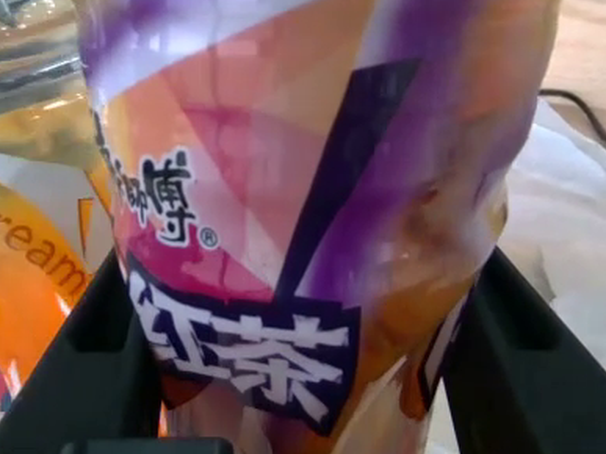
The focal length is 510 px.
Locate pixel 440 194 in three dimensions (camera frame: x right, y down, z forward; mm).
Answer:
(17, -4, 65)

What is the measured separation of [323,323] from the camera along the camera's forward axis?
0.224 feet

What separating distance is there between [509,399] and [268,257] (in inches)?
1.60

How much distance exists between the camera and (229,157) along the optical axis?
0.06 m

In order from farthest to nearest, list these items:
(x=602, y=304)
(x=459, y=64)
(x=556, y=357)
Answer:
(x=602, y=304), (x=556, y=357), (x=459, y=64)

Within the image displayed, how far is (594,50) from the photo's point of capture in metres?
0.40

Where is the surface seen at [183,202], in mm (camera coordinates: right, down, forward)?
(-15, -3, 61)

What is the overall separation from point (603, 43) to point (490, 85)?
1.336 ft

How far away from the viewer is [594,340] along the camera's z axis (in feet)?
0.63

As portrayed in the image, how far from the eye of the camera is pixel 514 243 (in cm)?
22.5

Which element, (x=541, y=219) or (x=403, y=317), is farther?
(x=541, y=219)

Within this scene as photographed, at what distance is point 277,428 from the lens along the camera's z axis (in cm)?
8.0

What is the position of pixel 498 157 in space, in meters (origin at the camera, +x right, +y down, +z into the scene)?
(0.025, -0.009, 0.067)

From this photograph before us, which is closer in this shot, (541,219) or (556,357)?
(556,357)

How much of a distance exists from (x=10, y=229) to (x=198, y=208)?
60mm

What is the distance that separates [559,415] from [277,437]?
40 mm

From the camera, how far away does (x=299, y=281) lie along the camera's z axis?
0.07 meters

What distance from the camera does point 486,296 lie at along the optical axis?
9.2cm

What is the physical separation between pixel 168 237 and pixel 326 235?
0.066 feet

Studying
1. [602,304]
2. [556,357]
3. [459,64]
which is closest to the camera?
[459,64]

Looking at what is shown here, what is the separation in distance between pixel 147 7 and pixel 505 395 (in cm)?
6.9

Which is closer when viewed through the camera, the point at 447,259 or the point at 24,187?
the point at 447,259

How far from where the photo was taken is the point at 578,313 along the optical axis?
202mm
